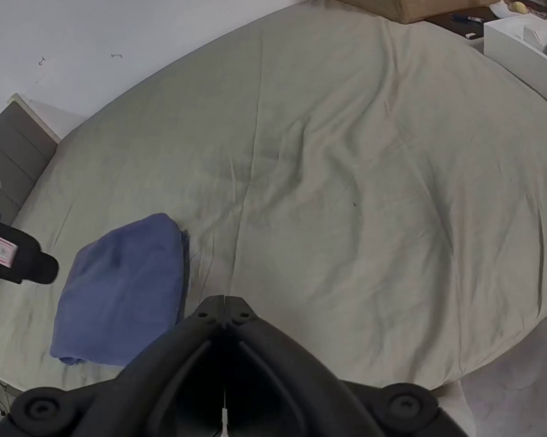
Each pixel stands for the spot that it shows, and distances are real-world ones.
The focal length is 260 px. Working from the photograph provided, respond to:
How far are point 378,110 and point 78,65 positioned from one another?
122.9cm

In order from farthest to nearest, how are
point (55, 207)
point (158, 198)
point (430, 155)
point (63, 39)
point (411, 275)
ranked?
point (63, 39) → point (55, 207) → point (158, 198) → point (430, 155) → point (411, 275)

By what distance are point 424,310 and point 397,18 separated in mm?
652

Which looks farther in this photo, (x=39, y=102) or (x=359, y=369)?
(x=39, y=102)

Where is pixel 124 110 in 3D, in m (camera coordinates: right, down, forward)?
(-0.522, -0.383, 0.776)

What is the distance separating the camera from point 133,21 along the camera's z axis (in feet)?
2.465

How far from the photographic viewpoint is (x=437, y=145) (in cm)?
28.0

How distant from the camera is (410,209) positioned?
254 mm

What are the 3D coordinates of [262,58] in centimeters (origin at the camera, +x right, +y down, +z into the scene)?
(-1.4, -40.2, 58.6)

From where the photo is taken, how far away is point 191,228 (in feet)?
1.123

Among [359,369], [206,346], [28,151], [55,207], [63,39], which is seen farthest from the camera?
[28,151]

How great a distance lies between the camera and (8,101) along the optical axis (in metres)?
0.775

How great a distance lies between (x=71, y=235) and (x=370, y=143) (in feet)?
1.903

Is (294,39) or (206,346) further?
(294,39)

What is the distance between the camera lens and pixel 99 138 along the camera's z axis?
718mm

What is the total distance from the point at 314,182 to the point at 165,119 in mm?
452

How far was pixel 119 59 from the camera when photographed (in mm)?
855

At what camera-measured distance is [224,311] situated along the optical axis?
9.6 centimetres

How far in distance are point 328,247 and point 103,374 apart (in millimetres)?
310

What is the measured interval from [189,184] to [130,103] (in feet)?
2.176

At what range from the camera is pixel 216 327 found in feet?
0.283

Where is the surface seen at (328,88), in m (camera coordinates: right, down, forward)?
(0.102, -0.218, 0.414)
